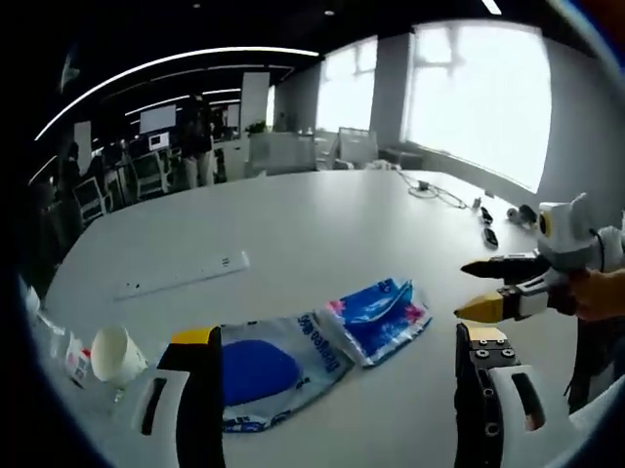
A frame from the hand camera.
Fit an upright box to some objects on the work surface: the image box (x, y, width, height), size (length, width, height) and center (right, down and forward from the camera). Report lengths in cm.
1. blue white plastic package: [316, 278, 116, 89], [15.9, 10.5, 3.8], [8.9, 10.2, 24.9] cm

